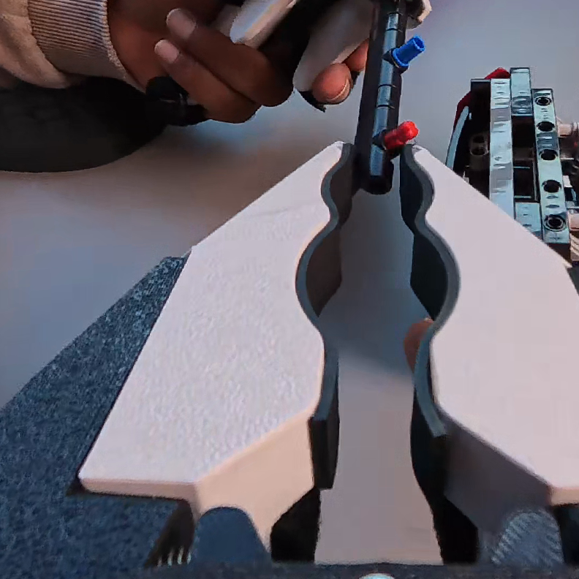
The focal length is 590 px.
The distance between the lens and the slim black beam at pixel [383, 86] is 15.1 cm.
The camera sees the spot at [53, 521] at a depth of 6.8 cm.
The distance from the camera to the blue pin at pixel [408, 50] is 15.6 cm.
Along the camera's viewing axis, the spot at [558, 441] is 6.7 cm out.
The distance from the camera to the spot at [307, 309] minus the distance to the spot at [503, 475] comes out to 2.2 cm.
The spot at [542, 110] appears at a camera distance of 19.9 cm.
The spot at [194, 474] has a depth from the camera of 7.0 cm.
